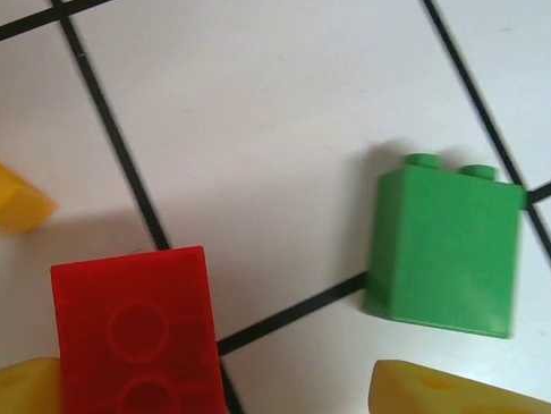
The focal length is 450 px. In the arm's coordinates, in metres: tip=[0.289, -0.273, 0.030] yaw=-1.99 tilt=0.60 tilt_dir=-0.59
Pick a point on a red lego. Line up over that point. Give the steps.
Red lego: pixel (144, 363)
Going straight down, the gripper lands at: (208, 362)
Error right in the picture ≈ -0.015 m
Error up in the picture ≈ 0.005 m
Picture right, in the arm's axes = (cos(yaw), sin(yaw)) = (cos(-1.99), sin(-1.99)) = (-0.407, -0.913)
Picture up, in the arm's axes = (-sin(yaw), cos(yaw)) = (0.913, -0.407)
Move = error right · picture right + error up · picture up = -0.015 · (-0.407, -0.913) + 0.005 · (0.913, -0.407) = (0.011, 0.012) m
Goal = tip + move = (0.289, -0.273) + (0.011, 0.012) = (0.300, -0.261) m
Distance to move = √(0.011² + 0.012²) = 0.016 m
Lined up already (within 0.02 m)? 0.016 < 0.02, so yes
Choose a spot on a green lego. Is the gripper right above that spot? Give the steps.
Green lego: pixel (443, 247)
Going straight down, the gripper lands at: (208, 362)
Error right in the picture ≈ 0.056 m
Error up in the picture ≈ 0.029 m
Picture right, in the arm's axes = (cos(yaw), sin(yaw)) = (cos(-1.99), sin(-1.99)) = (-0.407, -0.913)
Picture up, in the arm's axes = (-sin(yaw), cos(yaw)) = (0.913, -0.407)
Move = error right · picture right + error up · picture up = 0.056 · (-0.407, -0.913) + 0.029 · (0.913, -0.407) = (0.004, -0.063) m
Goal = tip + move = (0.289, -0.273) + (0.004, -0.063) = (0.293, -0.336) m
Distance to move = √(0.004² + (-0.063)²) = 0.063 m
Lined up (within 0.02 m)? 0.063 ≥ 0.02, so no
